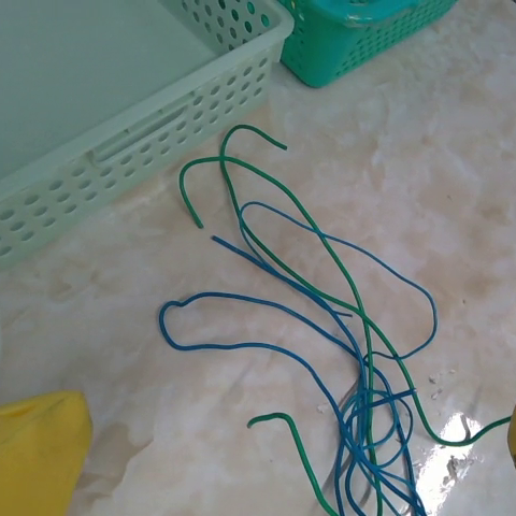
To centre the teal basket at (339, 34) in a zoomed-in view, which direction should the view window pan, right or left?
right
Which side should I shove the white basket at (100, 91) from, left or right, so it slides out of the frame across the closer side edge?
right
